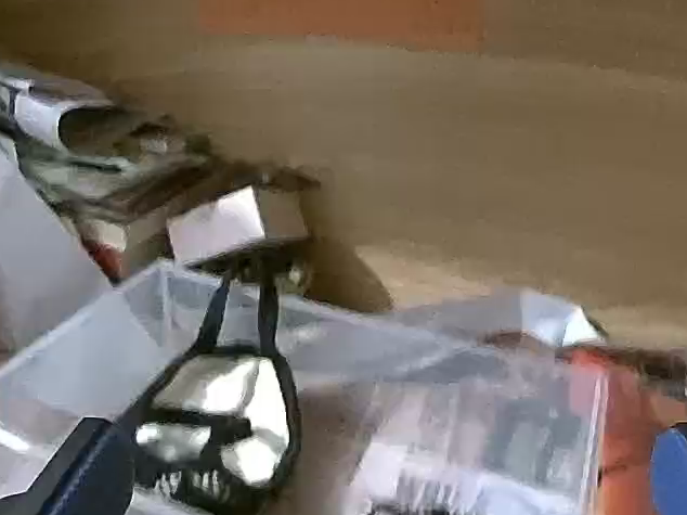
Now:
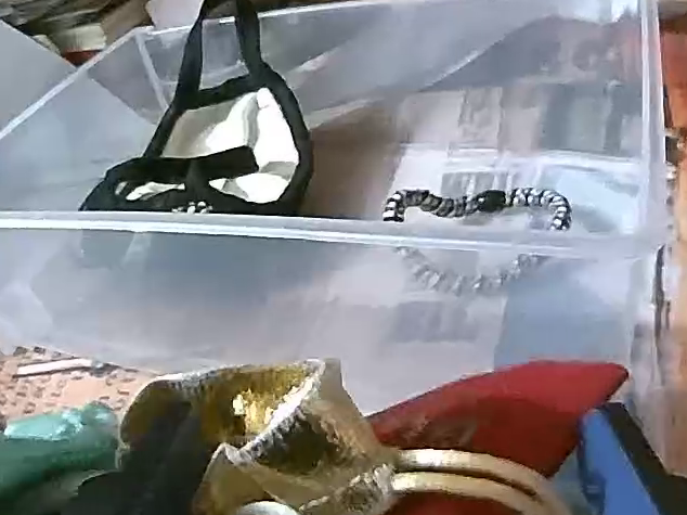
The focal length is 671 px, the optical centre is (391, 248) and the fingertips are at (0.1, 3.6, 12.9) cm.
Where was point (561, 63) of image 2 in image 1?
[512, 371]
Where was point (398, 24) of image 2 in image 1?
[388, 326]
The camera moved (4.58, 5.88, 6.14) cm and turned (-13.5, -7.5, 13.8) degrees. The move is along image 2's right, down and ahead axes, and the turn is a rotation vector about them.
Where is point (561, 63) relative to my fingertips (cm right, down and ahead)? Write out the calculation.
Match in image 1: (512, 371)
Lens distortion: too large to triangulate
Depth ~ 28.5 cm
Right of the camera ~ 7.6 cm
Down from the camera ~ -8.3 cm
From the fingertips = (right, down, depth) - fingertips = (7.6, -8.3, 28.5) - (0.1, 3.6, 12.9) = (7.5, -11.9, 15.6) cm
Between the fingers? no
